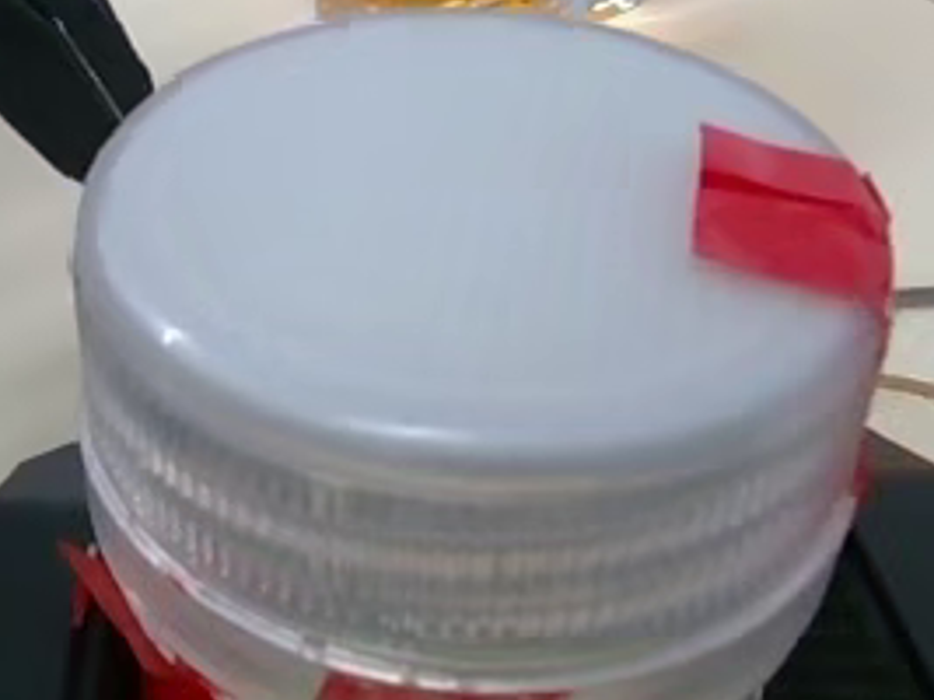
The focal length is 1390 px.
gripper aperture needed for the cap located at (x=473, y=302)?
I'd put it at 0.034 m.
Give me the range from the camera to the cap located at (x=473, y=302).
About 0.058 m.
